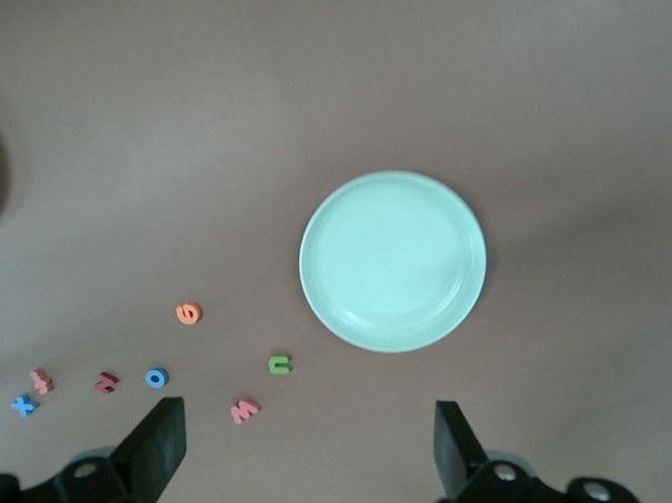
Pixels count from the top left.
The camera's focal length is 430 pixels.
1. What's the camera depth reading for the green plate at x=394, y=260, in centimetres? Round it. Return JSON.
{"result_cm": 47}
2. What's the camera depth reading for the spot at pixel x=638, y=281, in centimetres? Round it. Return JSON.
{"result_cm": 46}
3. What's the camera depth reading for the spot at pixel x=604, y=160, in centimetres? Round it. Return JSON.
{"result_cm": 43}
